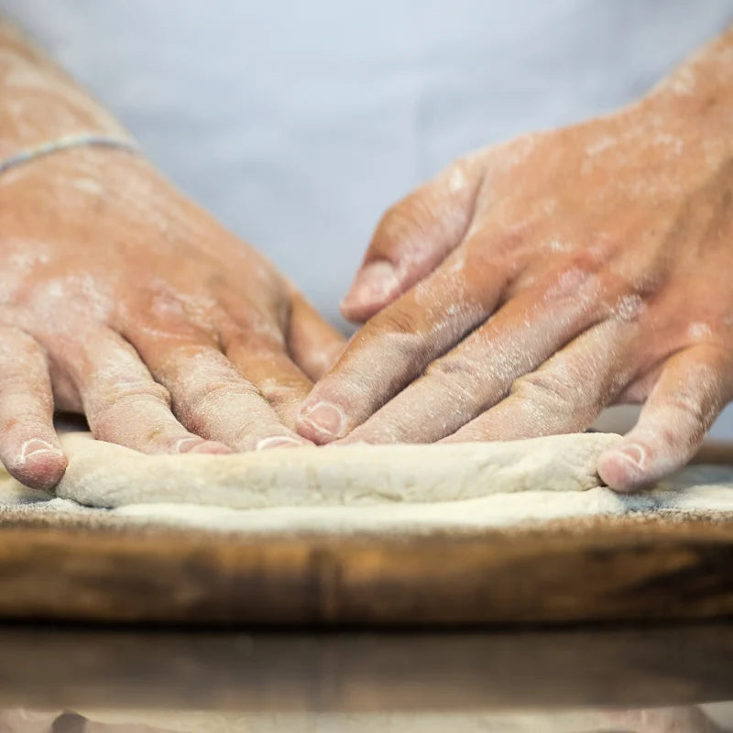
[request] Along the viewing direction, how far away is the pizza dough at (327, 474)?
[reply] ~13.5 inches.
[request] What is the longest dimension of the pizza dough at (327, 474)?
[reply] ~5.7 inches.
